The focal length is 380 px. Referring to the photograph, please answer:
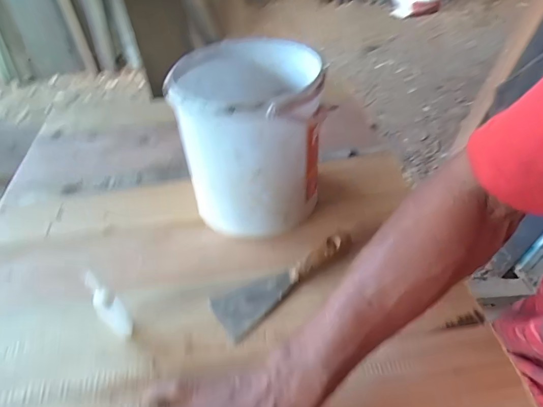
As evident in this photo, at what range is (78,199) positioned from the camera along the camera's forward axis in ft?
1.876

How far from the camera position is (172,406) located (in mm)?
337

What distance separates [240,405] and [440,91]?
2556mm

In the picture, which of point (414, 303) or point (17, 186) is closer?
point (414, 303)

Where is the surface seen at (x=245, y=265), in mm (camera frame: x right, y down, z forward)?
(-31, 75, 460)

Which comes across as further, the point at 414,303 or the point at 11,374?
the point at 11,374

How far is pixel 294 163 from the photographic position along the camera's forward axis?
1.446 ft

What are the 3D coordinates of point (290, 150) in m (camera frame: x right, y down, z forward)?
(0.021, -0.059, 0.420)

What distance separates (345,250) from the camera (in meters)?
0.467

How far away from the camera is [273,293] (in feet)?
1.427

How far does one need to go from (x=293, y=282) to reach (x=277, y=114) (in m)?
0.191

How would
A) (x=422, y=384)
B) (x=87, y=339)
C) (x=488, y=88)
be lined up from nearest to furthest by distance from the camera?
(x=422, y=384), (x=87, y=339), (x=488, y=88)

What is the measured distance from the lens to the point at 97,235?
516 millimetres

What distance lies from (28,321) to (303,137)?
0.370 m

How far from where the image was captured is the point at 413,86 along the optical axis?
2570 mm

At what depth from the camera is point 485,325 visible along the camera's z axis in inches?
15.63

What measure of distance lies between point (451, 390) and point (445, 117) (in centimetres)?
211.8

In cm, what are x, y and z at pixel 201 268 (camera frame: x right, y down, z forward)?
(-8.6, 7.9, 46.7)

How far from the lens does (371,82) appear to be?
265.8 cm

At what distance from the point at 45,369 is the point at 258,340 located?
0.217 metres

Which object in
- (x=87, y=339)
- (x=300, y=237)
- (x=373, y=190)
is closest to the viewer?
(x=87, y=339)

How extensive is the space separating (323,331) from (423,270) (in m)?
0.095

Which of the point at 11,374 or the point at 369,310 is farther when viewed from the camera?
the point at 11,374
